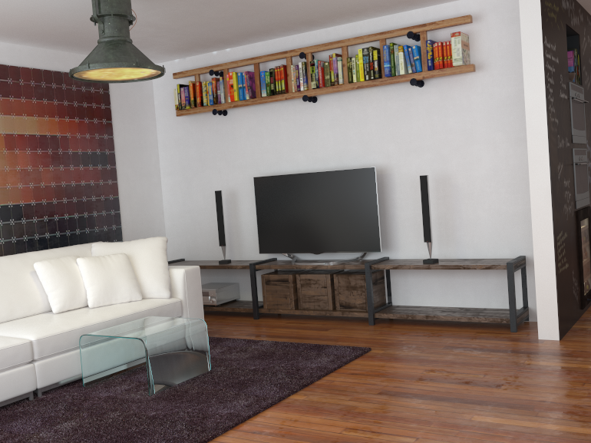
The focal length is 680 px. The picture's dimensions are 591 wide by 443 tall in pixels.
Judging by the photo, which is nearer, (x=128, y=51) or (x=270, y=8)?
(x=128, y=51)

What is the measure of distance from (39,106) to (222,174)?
1745 millimetres

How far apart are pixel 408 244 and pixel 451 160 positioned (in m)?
0.79

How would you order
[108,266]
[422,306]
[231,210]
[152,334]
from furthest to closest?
[231,210]
[422,306]
[108,266]
[152,334]

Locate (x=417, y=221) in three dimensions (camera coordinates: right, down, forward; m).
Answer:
(1.00, 0.00, 5.59)

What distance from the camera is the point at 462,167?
17.5ft

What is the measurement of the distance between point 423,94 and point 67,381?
11.1 feet

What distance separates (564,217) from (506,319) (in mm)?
843

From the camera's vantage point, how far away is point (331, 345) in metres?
4.84

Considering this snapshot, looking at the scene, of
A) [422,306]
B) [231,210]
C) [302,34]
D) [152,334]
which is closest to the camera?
[152,334]

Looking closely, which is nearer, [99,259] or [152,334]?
[152,334]

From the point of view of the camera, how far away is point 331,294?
18.9 feet

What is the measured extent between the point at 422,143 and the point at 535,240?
1.35m

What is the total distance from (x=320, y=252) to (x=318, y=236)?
5.3 inches

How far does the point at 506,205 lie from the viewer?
17.0ft

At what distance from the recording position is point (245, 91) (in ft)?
20.3

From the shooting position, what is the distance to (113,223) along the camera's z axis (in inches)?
256

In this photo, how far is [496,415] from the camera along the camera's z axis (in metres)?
3.25

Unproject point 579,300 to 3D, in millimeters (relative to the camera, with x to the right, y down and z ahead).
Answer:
(2180, 606, 5163)

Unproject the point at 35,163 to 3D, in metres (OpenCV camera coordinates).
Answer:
(-2.19, -0.49, 5.81)

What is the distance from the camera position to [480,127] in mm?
5243

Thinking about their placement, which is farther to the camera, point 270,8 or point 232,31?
point 232,31

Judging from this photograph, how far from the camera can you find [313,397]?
3.76 metres
